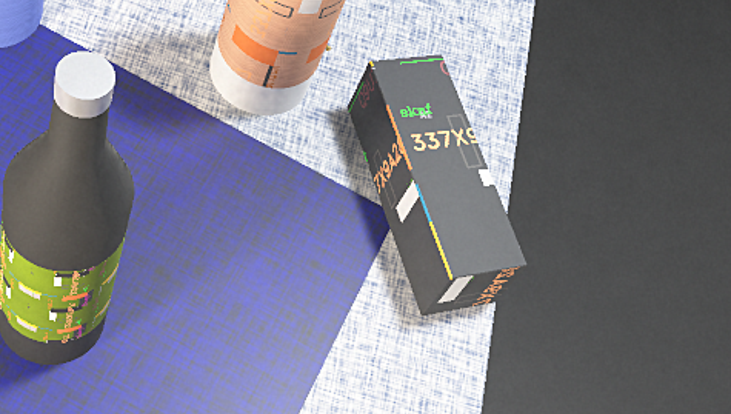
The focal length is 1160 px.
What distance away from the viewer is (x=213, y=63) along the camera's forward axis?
972 mm

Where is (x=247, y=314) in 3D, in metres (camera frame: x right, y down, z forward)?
(-0.090, 0.082, 0.882)

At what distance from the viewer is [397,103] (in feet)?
3.07

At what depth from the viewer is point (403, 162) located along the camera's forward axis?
91.5cm

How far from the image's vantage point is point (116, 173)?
662 millimetres

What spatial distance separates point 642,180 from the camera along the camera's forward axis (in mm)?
2015

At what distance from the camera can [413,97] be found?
943mm

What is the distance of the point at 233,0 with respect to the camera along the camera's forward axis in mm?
897

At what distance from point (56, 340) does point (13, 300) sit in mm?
48

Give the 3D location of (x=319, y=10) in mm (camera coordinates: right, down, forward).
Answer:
(-35, -148, 865)

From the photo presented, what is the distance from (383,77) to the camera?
0.94m

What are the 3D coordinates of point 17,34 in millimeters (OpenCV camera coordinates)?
(-282, -140, 933)

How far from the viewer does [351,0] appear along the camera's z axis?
106.9 cm
